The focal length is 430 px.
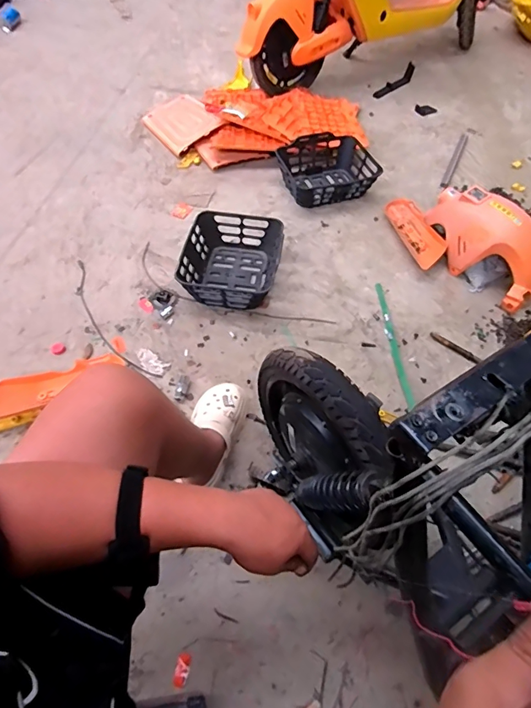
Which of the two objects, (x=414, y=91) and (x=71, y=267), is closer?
(x=71, y=267)

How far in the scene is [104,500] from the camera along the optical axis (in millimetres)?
389

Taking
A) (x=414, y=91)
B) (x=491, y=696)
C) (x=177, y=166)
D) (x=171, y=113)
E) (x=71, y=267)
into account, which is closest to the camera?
(x=491, y=696)

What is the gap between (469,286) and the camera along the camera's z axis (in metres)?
1.41

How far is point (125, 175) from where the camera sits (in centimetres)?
175.3

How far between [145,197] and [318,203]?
2.193ft

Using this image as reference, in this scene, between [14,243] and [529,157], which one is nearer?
[14,243]

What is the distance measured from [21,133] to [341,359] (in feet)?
5.74

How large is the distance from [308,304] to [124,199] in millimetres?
873

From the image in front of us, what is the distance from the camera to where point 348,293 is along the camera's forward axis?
1.37 meters

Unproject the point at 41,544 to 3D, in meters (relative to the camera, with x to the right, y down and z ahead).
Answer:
(-0.187, 0.159, 0.356)

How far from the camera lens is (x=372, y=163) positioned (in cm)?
169.9

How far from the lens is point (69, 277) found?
4.489 ft

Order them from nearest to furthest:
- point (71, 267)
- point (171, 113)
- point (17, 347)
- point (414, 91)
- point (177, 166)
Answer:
point (17, 347), point (71, 267), point (177, 166), point (171, 113), point (414, 91)

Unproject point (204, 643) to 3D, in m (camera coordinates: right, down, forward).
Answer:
(-0.116, 0.554, 0.816)

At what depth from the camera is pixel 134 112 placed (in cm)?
208.2

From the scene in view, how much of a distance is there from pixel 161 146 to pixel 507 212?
1.40 m

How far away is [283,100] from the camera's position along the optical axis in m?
1.87

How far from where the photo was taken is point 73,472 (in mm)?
394

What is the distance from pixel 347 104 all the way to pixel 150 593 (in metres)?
2.09

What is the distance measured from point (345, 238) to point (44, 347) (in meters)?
1.05

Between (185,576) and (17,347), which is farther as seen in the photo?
(17,347)

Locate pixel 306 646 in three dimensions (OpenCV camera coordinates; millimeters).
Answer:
(80, 567, 827)
